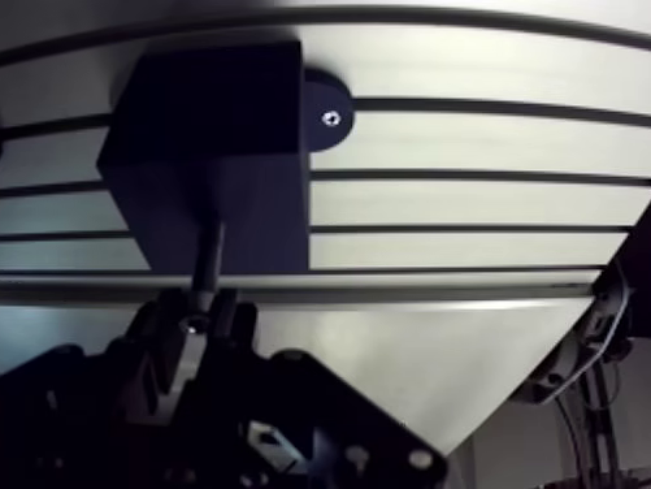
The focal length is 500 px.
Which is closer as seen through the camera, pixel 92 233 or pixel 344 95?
pixel 344 95

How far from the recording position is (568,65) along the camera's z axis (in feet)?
0.68

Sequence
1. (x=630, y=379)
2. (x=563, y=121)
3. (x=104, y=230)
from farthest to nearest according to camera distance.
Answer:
(x=630, y=379)
(x=104, y=230)
(x=563, y=121)

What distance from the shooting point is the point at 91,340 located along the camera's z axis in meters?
0.43

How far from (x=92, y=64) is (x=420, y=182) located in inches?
7.29

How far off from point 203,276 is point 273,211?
37 mm

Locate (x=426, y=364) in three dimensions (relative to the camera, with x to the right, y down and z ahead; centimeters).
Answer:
(10.0, 11.7, 47.3)

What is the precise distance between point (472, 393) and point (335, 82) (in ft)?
1.45

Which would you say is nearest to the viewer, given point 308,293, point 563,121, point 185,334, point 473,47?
point 185,334

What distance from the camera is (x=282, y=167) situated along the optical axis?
0.17m

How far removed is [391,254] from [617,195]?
0.527 ft

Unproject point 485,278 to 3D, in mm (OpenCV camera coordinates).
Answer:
(122, 26, 367)

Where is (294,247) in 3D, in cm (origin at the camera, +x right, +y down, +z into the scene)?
(-1.3, 0.1, 20.8)

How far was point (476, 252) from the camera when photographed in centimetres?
33.6

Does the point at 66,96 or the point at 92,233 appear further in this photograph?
the point at 92,233

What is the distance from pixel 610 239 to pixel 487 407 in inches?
13.64

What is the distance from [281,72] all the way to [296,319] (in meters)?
0.24

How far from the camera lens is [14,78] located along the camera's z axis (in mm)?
206

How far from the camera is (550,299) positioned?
0.37 m

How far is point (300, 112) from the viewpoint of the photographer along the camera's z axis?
17.6 centimetres

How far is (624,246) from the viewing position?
199.1 centimetres

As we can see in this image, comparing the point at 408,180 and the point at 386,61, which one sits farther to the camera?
the point at 408,180

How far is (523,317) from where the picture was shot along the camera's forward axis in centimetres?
39.2
